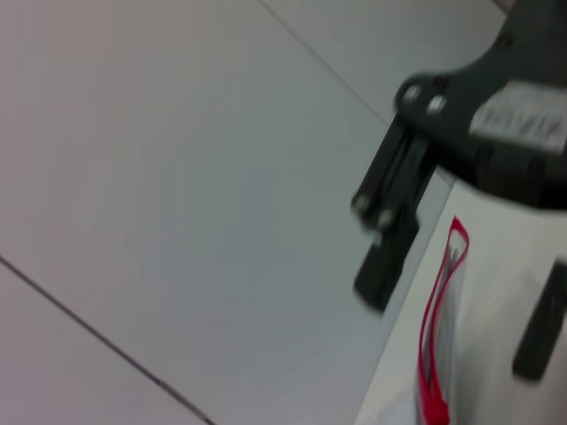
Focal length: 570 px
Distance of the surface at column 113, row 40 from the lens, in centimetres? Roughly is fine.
54 cm
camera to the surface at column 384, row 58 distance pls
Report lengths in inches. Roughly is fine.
28 in
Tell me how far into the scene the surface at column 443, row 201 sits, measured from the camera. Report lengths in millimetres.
694 mm
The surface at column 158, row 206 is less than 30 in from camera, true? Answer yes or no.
Yes
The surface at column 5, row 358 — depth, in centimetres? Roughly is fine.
43 cm
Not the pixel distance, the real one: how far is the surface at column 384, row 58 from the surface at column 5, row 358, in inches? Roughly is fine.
21 in
